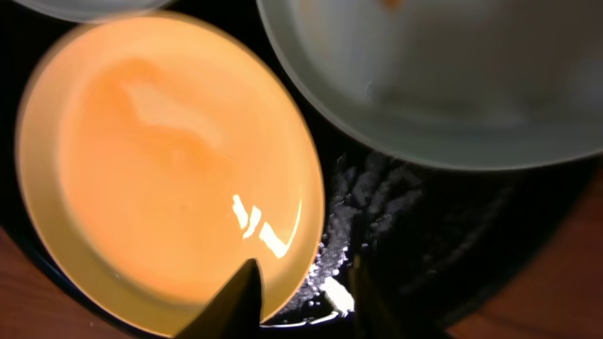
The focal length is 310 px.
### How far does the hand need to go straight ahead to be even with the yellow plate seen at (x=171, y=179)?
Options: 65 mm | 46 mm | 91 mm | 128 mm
91 mm

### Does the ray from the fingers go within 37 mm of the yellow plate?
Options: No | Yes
No

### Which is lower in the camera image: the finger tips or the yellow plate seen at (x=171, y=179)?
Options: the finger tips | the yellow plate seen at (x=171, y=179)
the finger tips

